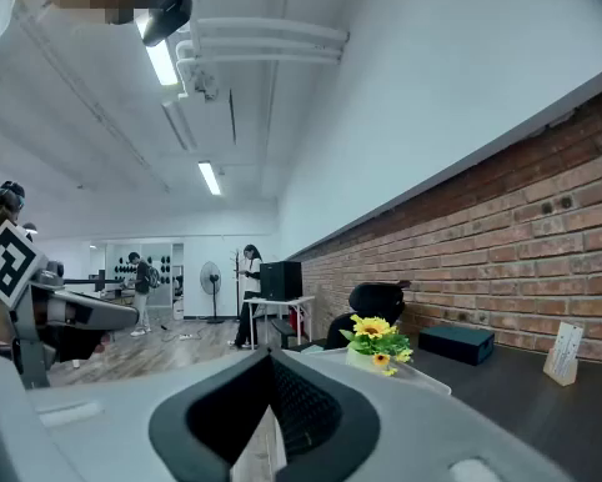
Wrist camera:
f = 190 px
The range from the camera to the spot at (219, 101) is 1.55 m.
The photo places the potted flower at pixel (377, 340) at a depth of 0.42 m.
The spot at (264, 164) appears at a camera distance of 3.18 m.
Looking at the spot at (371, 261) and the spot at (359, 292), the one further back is the spot at (371, 261).
